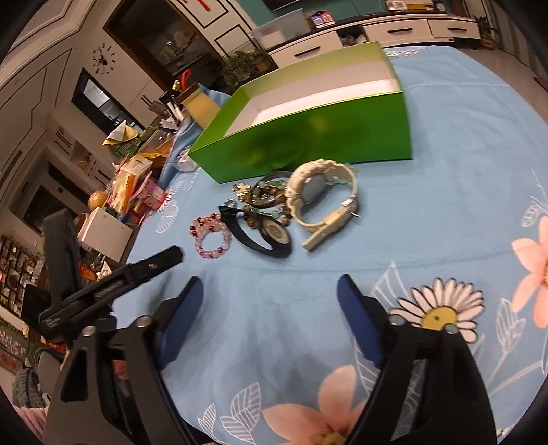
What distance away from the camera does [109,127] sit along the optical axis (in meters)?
2.70

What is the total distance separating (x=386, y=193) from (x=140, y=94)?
3.13m

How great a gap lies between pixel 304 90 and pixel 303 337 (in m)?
0.38

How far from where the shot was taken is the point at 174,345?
0.07 metres

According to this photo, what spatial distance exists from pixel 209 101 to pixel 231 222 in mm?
365

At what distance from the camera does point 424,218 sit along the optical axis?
136mm

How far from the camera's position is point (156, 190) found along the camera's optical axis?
41.7 cm

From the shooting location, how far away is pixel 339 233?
0.17 m

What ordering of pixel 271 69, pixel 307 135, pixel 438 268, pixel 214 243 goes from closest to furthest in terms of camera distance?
pixel 438 268, pixel 307 135, pixel 214 243, pixel 271 69

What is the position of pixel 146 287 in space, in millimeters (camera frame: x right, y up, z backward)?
(-204, -106, -291)

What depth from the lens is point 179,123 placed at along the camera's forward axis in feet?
1.62

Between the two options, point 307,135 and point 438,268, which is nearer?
point 438,268

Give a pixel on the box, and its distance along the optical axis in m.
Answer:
(308, 137), 0.192 m

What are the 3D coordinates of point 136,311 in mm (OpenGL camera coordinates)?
(-222, -147, -274)

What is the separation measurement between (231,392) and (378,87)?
1.406 feet

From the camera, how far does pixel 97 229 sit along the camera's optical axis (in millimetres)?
386

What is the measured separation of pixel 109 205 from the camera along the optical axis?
2.042 ft
